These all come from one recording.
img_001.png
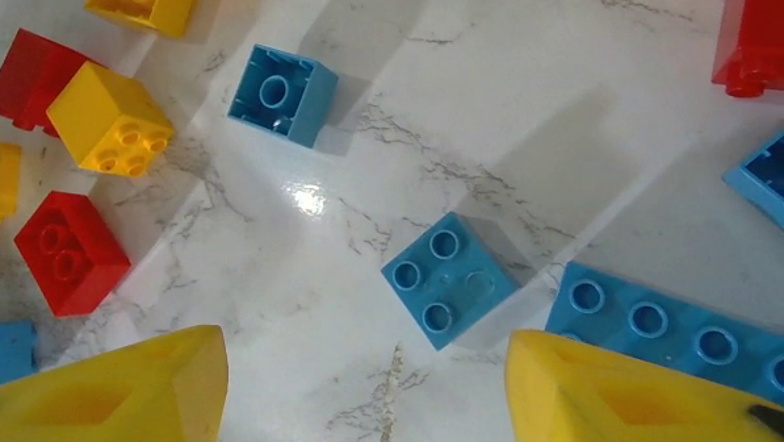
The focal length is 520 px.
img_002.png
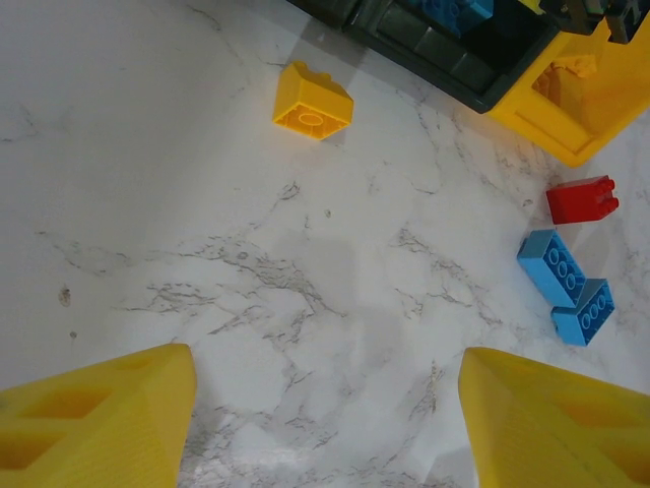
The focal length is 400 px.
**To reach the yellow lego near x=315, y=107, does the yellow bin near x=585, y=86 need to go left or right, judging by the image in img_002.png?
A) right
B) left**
B

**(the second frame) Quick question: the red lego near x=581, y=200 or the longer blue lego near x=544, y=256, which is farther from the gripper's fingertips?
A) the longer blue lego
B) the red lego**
B

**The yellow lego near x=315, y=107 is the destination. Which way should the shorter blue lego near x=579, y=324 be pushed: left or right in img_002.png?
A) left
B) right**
A

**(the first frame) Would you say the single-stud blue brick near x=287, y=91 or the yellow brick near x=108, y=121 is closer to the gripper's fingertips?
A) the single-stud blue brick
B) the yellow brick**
A

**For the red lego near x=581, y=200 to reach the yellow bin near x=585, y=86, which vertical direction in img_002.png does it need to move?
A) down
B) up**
B

